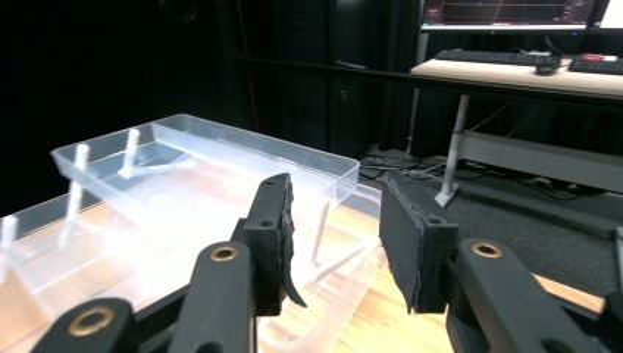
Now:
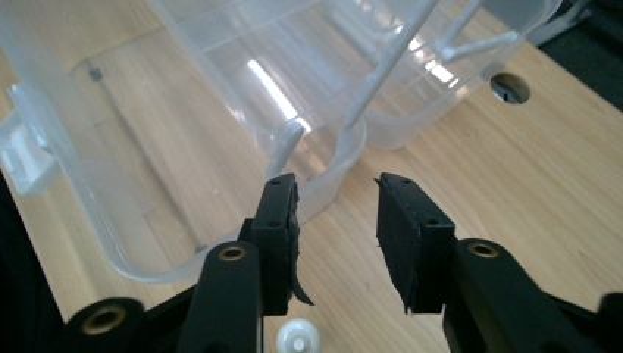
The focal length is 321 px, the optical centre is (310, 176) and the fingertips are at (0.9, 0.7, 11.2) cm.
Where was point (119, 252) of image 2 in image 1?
out of view
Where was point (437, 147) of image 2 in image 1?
[363, 348]
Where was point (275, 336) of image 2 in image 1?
out of view
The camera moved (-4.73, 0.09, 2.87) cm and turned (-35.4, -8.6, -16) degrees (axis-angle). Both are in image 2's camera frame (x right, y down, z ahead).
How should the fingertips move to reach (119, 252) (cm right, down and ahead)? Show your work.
Same point in image 1: out of view, so can't triangulate
Estimated depth ≈ 19.3 cm
Right of the camera = (x - centre x) × depth / focal length = (119 - 310) × 19.3 / 321 = -11.5 cm
Down from the camera = (y - centre y) × depth / focal length = (252 - 176) × 19.3 / 321 = 4.6 cm
Offset = (right, down, depth) - fingertips = (-11.5, 4.6, 19.3) - (0.9, 0.7, 11.2) = (-12.4, 3.9, 8.1) cm
Is that point where the fingertips would close? no
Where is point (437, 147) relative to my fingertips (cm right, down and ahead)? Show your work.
Same point in image 1: (363, 348)
Lens distortion: small
With the camera's turn undone = (363, 348) rotated by (35.4, 8.6, 16) degrees = (386, 152)
Disparity in x = 386 - 437 = -51 px
Pixels from centre = 386 - 310 = 76 px
Depth = (focal length × move right - pixels from centre × move ahead) / disparity = (321 × (-4.73) - 76 × 2.87) / (-51) = (-1518.33 - 218.12) / (-51) = -1736.45 / (-51) = 34.0 cm
Right of the camera = (x - centre x) × depth / focal length = (437 - 310) × 34.0 / 321 = 13.5 cm
Down from the camera = (y - centre y) × depth / focal length = (147 - 176) × 34.0 / 321 = -3.1 cm
Offset = (right, down, depth) - fingertips = (13.5, -3.1, 34.0) - (0.9, 0.7, 11.2) = (12.6, -3.8, 22.8) cm
Is that point where the fingertips would close? no
